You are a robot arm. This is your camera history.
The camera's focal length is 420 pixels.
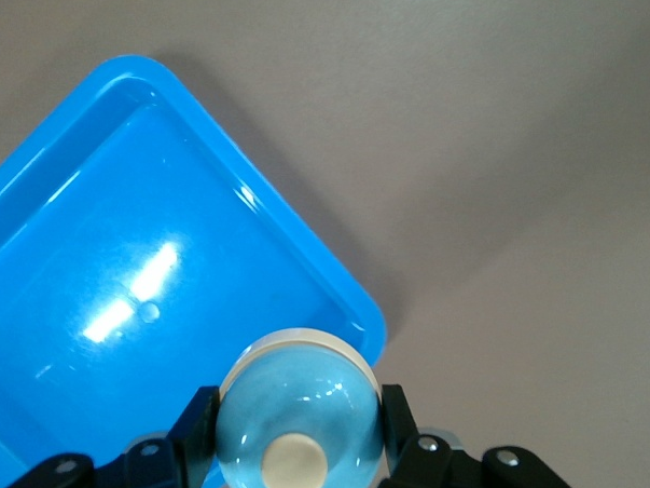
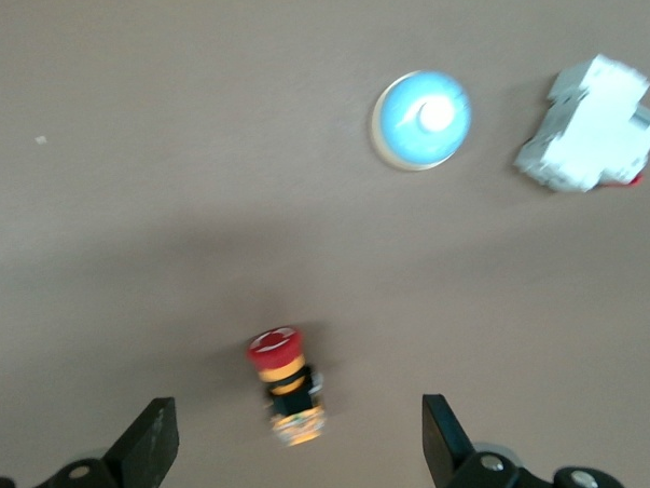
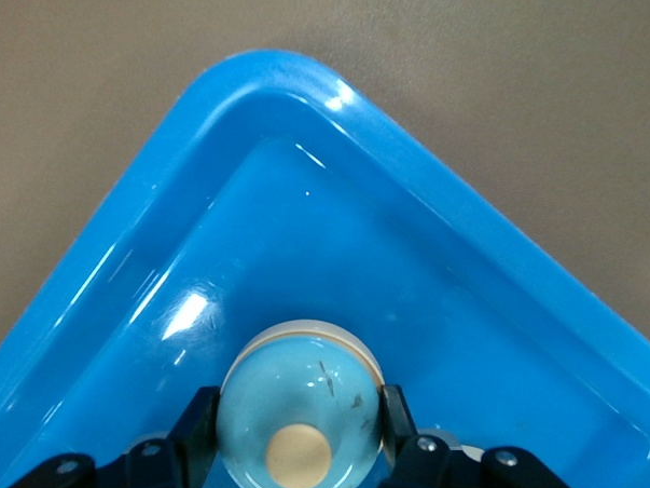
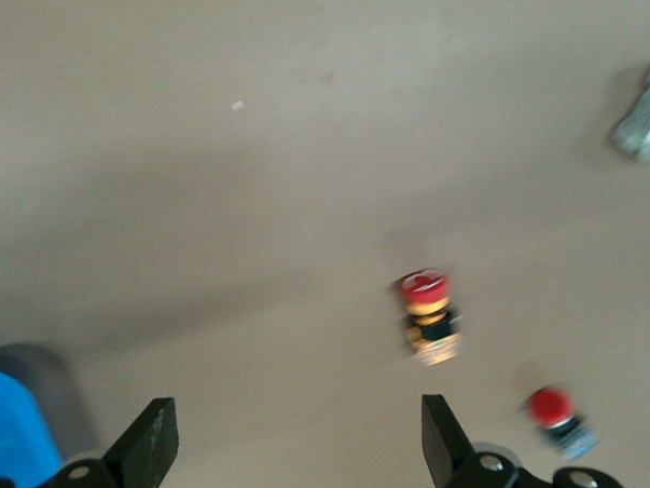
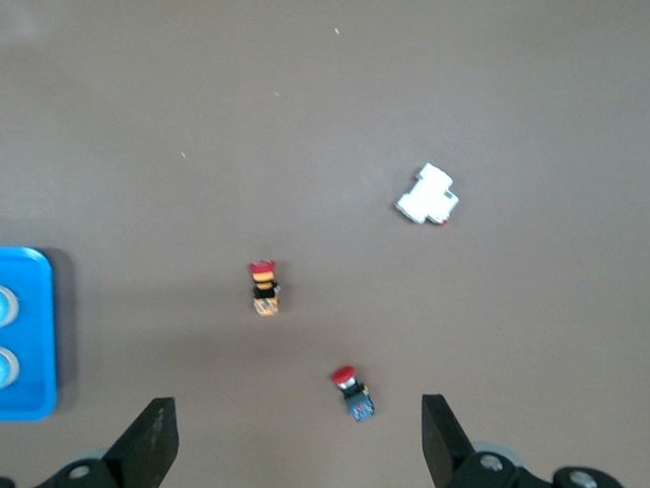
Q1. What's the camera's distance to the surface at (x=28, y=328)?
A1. Around 644 millimeters.

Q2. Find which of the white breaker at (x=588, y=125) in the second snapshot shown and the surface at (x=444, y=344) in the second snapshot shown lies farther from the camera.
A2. The surface at (x=444, y=344) in the second snapshot shown is the more distant one.

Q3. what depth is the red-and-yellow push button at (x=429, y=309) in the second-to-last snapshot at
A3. Estimated at 346 millimeters.

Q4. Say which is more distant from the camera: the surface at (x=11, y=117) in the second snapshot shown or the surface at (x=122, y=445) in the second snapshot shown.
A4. The surface at (x=11, y=117) in the second snapshot shown is more distant.

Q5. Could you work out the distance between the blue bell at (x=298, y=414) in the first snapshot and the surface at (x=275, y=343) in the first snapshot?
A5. That's roughly 31 millimeters.

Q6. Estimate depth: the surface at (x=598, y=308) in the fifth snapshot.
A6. 642 millimeters or so.

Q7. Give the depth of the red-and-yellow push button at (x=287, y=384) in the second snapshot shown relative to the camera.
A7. It's about 285 millimeters away.

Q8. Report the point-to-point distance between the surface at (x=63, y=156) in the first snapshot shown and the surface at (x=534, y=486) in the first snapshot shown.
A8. About 309 millimeters apart.

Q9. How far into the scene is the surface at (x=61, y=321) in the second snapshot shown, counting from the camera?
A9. That's 290 millimeters.

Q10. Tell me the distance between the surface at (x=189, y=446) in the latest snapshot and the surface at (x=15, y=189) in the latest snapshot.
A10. It's about 481 millimeters.

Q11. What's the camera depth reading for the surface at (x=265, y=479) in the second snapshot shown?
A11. The surface at (x=265, y=479) in the second snapshot shown sits about 323 millimeters away.

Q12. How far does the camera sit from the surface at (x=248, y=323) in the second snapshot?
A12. Roughly 304 millimeters from the viewpoint.

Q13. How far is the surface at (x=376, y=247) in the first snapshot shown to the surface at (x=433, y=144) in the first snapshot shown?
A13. Roughly 84 millimeters.

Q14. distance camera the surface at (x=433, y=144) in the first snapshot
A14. Looks like 294 millimeters.

